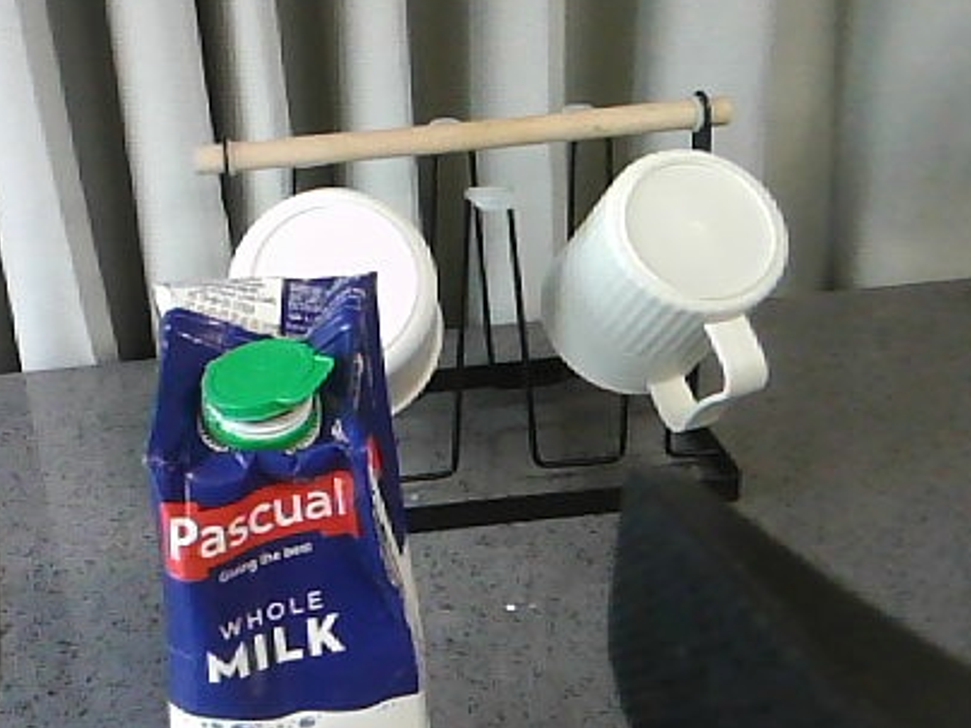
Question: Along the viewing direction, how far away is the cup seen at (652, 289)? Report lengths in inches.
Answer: 18.2

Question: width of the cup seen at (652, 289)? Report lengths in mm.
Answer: 85

